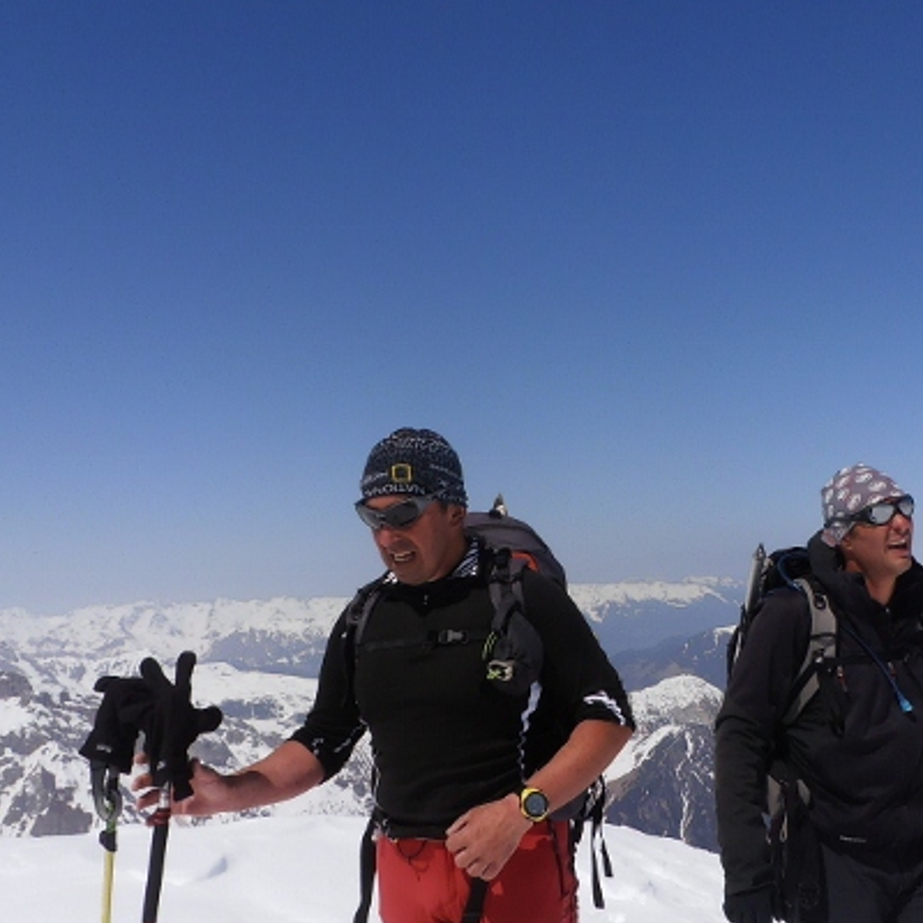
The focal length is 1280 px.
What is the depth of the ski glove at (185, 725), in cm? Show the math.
Endpoints: (180, 656), (187, 797)
Real size: about 25.7 cm
Size in the image = sqrt((187 - 180)^2 + (797 - 656)^2) = 141 px
Distance from the camera = focal length * real size / size in the image = 1280 * 25.7 / 141 = 233.3 cm
